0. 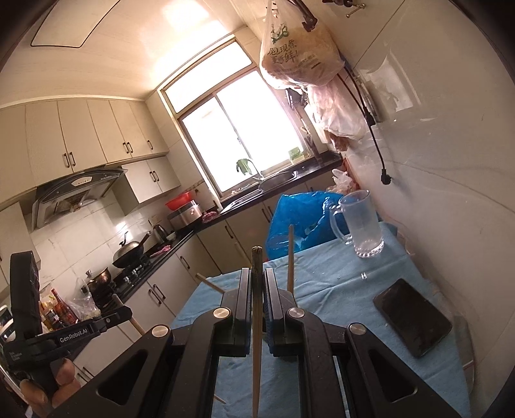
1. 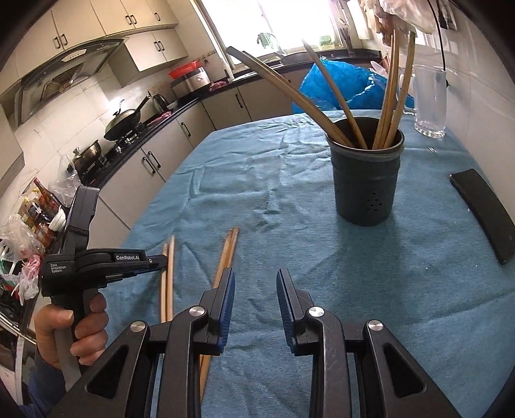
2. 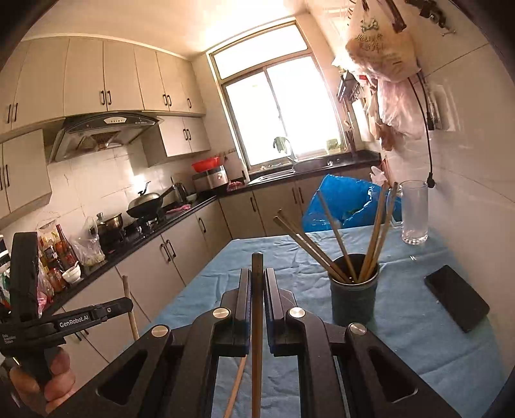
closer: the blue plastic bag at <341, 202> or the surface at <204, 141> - the blue plastic bag at <341, 202>
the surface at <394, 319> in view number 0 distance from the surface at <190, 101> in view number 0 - 259.7cm
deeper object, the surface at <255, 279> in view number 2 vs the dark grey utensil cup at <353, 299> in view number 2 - the dark grey utensil cup at <353, 299> in view number 2
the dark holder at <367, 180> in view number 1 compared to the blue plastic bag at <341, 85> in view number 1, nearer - the dark holder
